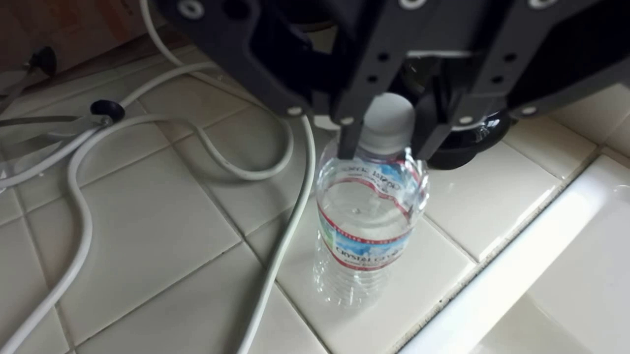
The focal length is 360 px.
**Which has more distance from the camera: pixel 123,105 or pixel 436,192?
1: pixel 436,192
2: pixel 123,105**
2: pixel 123,105

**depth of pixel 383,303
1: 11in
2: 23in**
1: 11in

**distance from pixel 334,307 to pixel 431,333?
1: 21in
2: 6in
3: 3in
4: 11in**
3: 3in

